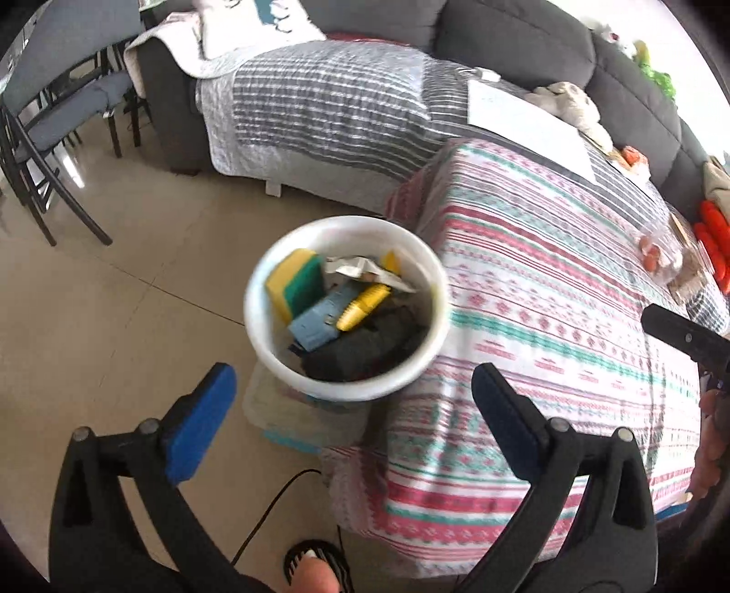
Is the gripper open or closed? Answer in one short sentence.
The gripper is open.
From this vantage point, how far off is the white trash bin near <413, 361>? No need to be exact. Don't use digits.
two hundred ten millimetres
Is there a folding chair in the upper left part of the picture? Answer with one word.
Yes
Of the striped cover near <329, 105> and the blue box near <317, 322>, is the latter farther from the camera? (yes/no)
no
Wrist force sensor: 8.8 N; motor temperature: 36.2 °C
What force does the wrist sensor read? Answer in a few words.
8.8 N
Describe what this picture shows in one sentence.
A gripper's two fingers are held above a round white container of assorted items, beside a table with a patterned cloth, with a grey sofa and a chair in the background.
